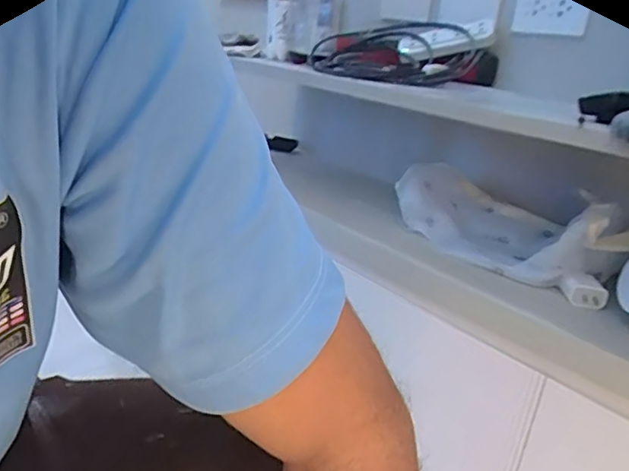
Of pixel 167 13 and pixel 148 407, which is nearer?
pixel 167 13

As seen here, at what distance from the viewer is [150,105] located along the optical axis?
0.573 feet

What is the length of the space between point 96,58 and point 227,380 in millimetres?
125

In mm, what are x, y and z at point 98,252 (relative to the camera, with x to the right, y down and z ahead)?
(-76, 6, 191)

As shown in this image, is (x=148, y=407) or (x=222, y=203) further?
(x=148, y=407)

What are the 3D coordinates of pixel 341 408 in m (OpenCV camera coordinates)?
(0.012, 0.075, 0.235)

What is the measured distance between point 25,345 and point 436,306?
0.590 metres

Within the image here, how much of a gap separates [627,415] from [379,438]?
442 millimetres

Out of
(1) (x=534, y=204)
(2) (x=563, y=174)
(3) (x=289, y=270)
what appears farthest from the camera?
(1) (x=534, y=204)

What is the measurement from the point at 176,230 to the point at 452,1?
0.839 m

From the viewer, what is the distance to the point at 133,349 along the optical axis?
8.86 inches

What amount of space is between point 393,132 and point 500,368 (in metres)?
0.343

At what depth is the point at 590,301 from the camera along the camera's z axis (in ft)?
2.130

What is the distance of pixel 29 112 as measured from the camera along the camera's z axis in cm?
15.9

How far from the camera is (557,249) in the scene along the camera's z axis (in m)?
0.671

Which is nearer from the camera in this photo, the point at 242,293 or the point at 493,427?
the point at 242,293

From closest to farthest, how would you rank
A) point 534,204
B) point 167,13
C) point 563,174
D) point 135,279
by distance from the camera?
1. point 167,13
2. point 135,279
3. point 563,174
4. point 534,204

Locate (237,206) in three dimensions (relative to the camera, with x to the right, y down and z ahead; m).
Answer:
(-0.029, -0.011, 0.203)

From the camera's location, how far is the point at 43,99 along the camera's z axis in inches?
6.25

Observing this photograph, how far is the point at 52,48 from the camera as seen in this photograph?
15.4 cm

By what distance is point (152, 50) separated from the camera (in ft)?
0.560

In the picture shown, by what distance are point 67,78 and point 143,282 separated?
0.074 metres

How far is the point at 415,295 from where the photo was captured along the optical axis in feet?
2.470
